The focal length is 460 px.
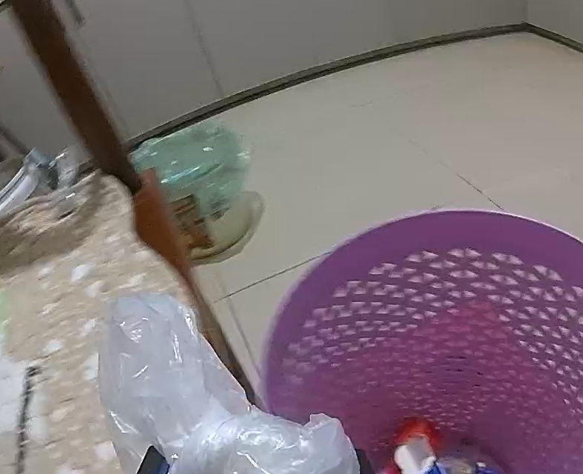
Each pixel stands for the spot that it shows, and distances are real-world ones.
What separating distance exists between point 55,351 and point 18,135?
145.6 cm

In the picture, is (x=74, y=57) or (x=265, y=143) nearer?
(x=74, y=57)

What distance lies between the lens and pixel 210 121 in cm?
159.0

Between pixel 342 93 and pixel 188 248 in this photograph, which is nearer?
pixel 188 248

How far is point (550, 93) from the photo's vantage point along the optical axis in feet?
4.300

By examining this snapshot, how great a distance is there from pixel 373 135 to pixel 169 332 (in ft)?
3.936

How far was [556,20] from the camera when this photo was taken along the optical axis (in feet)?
5.417

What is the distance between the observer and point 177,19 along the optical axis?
1387 millimetres

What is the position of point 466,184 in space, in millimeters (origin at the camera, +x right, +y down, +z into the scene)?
(401, -135, 998)

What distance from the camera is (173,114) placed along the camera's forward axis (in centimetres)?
157.2

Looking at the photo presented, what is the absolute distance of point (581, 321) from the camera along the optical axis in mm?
243

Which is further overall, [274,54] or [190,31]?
[274,54]

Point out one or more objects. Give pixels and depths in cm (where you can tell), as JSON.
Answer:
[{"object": "pail", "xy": [203, 185], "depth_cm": 87.6}, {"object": "purple perforated bin", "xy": [476, 363], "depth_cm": 32.7}, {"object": "crumpled clear plastic bag", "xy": [240, 459]}]

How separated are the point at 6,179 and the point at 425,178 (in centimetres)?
97.2

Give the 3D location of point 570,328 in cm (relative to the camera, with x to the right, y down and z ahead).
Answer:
(18.4, 4.9, 25.3)

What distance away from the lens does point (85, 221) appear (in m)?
0.354

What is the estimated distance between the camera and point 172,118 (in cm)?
158.1

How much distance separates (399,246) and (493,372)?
0.140 metres
